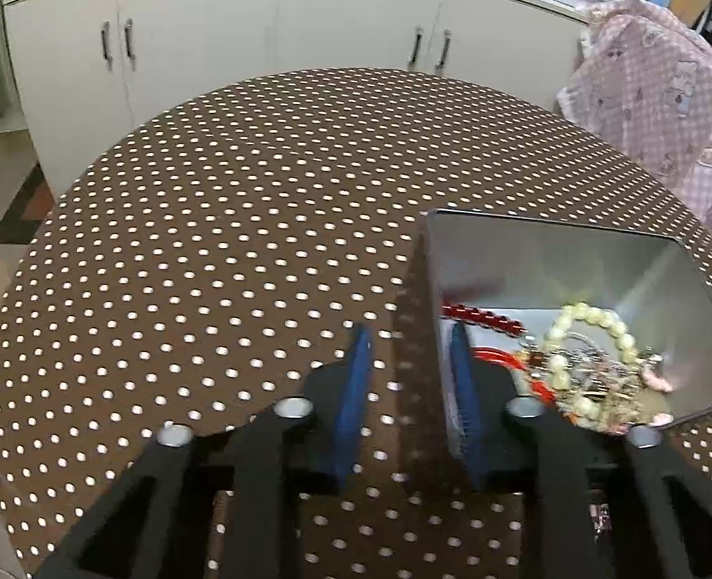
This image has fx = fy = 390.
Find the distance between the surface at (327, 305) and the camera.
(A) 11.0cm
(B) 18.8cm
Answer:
B
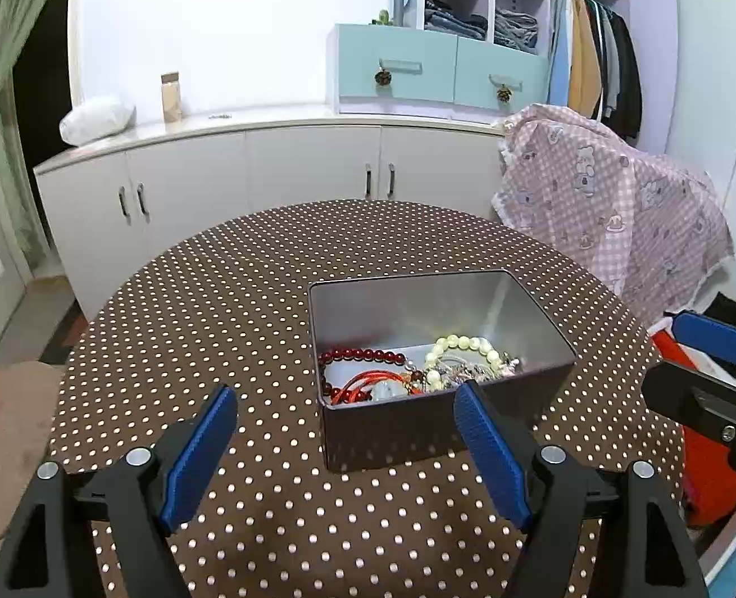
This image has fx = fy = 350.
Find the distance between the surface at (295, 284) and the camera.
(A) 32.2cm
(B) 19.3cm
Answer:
A
